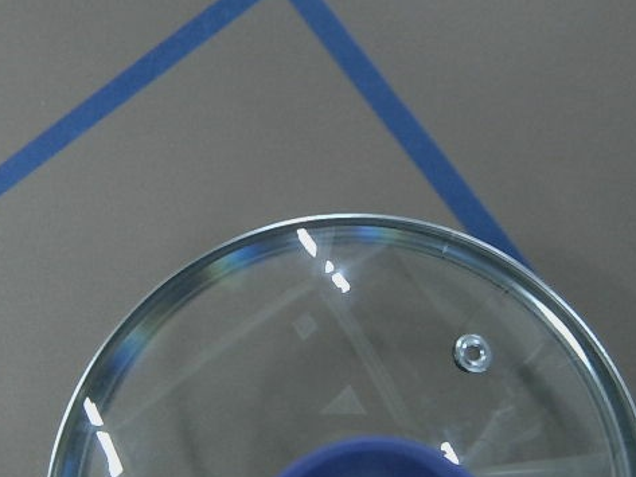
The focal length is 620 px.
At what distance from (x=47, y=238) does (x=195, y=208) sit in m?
0.057

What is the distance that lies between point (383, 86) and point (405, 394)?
0.110m

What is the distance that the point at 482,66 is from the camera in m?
0.226

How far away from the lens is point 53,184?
237 mm

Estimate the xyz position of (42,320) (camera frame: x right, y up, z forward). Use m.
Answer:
(-0.102, -0.030, 0.232)

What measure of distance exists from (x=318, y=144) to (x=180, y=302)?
7.5 centimetres

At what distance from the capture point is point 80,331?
0.754 feet

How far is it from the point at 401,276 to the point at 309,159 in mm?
54

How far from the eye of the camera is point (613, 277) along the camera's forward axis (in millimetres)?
212

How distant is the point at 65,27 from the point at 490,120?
164 mm

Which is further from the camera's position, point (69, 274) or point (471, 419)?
point (69, 274)

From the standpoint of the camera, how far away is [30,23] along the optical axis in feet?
0.808

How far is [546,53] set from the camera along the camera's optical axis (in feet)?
0.733

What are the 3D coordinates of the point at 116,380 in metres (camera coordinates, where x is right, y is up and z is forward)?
(-0.072, -0.051, 0.222)

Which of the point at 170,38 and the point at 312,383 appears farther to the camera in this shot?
the point at 170,38

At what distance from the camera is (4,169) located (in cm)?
24.1

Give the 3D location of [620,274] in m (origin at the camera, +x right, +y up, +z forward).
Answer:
(0.104, -0.012, 0.212)

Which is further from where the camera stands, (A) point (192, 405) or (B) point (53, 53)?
(B) point (53, 53)

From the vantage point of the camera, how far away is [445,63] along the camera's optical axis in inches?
8.94

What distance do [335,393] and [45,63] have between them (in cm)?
16.6

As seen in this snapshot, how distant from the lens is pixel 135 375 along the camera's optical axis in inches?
8.81
